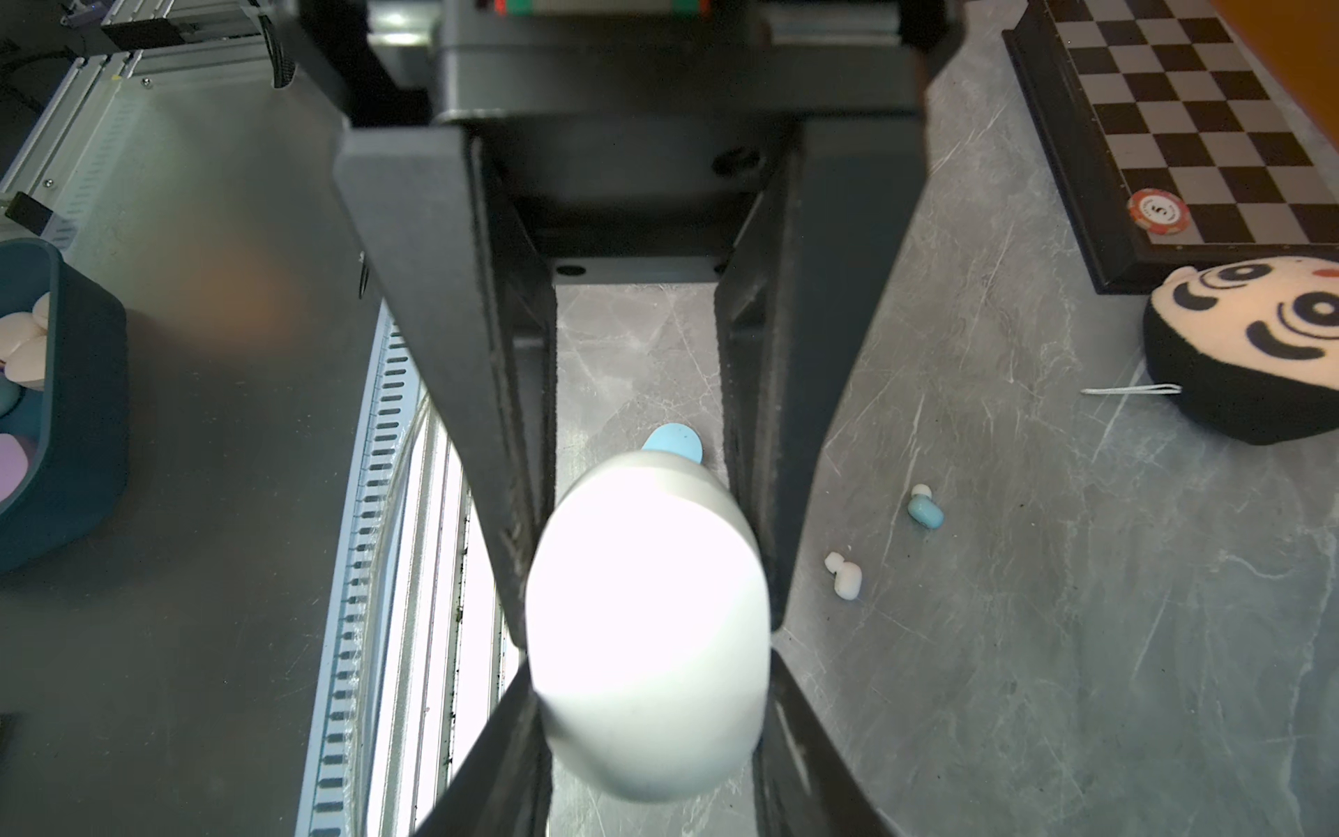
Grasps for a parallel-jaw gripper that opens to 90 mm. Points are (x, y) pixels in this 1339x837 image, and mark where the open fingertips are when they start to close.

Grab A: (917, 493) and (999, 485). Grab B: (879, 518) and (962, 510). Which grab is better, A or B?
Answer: B

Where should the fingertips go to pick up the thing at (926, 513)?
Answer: [[887, 510], [953, 514]]

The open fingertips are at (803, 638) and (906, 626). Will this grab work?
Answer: No

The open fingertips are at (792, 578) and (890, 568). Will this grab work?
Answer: Yes

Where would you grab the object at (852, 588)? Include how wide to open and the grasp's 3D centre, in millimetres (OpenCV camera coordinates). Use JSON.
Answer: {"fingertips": [[813, 582], [870, 568]], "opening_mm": 38, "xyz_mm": [122, 104, 304]}

